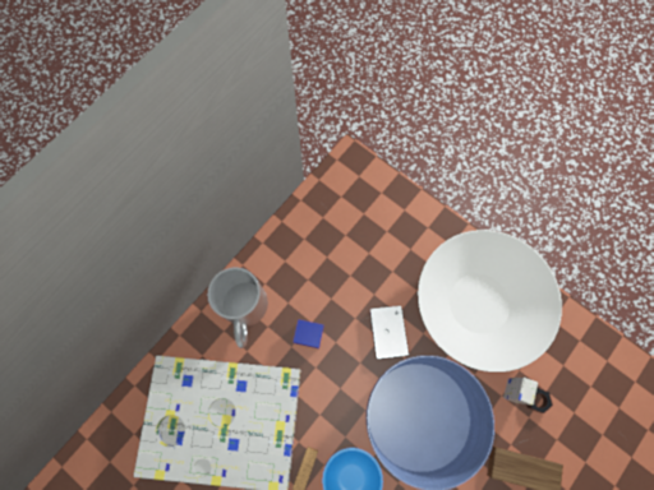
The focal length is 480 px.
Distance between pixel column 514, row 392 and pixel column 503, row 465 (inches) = 4.0 inches
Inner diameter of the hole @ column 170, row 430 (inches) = 1.7 inches
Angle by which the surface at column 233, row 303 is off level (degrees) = 0°
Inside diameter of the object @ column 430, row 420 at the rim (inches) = 6.5 inches
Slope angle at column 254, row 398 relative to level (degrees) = 0°
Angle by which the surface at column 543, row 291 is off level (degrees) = 42°
